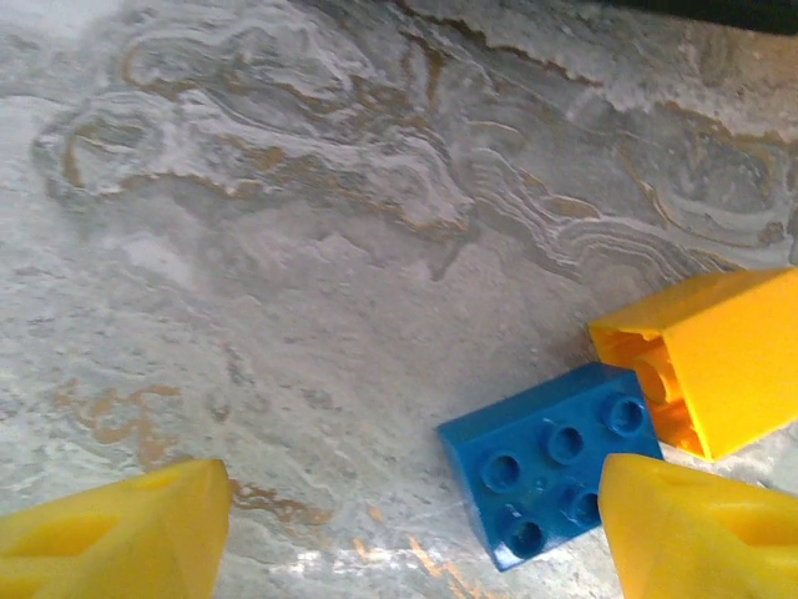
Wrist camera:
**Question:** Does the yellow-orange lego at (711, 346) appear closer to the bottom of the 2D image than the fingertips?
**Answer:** No.

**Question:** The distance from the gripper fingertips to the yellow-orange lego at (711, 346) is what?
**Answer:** 72 mm.

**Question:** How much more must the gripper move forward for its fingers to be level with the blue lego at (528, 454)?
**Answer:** 17 mm.

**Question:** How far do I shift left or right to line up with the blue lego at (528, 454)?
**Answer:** 27 mm to the right.

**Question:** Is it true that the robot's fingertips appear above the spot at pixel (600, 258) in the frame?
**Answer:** No.

